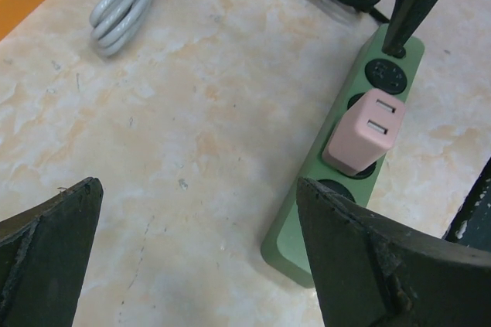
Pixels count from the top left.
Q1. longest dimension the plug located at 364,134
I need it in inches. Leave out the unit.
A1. 2

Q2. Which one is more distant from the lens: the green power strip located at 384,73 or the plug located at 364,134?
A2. green power strip

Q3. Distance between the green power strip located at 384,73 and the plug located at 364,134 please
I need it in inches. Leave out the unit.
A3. 5

